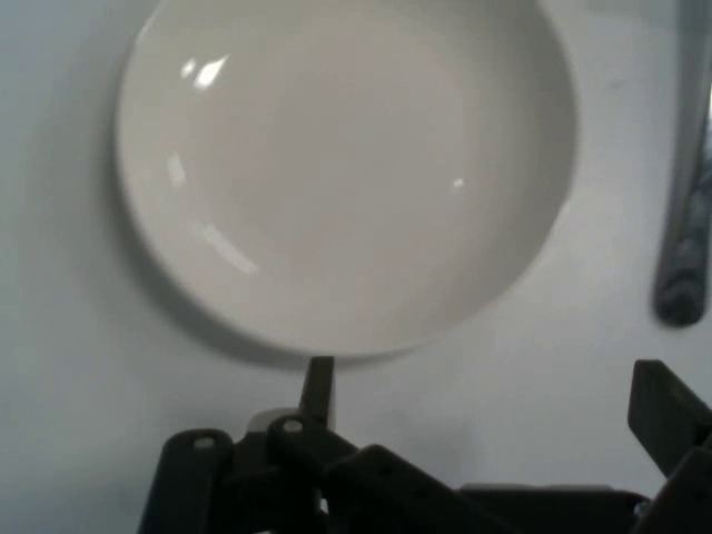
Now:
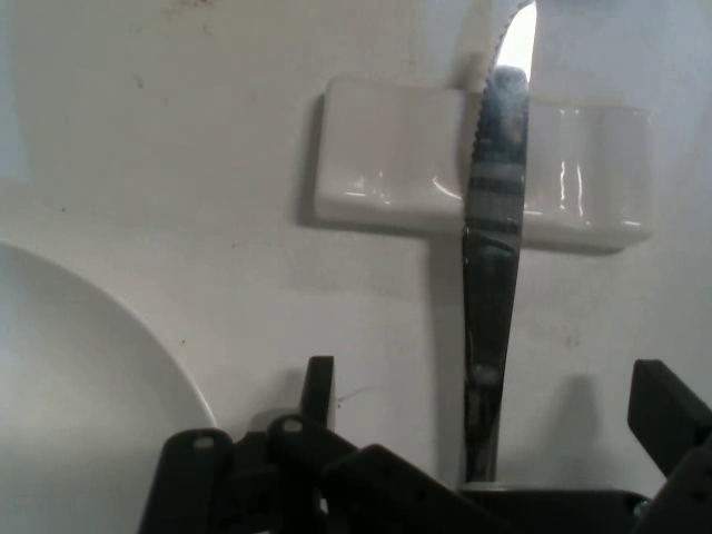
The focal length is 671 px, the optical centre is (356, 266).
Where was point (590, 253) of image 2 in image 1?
out of view
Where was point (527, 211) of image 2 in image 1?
out of view
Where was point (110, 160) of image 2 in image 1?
out of view
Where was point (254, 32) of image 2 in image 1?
out of view
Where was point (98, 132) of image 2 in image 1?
out of view
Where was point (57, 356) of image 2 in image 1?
[431, 25]
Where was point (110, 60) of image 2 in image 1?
out of view
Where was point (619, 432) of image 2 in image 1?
out of view
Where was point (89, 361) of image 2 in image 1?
[453, 28]
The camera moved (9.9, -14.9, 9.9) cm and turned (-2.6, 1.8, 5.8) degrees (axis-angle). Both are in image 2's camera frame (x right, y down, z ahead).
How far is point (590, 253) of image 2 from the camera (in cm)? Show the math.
Same point in image 1: out of view, so can't triangulate
Depth ≈ 22.5 cm
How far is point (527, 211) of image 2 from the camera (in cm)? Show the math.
Same point in image 1: out of view, so can't triangulate
Depth ≈ 20.8 cm
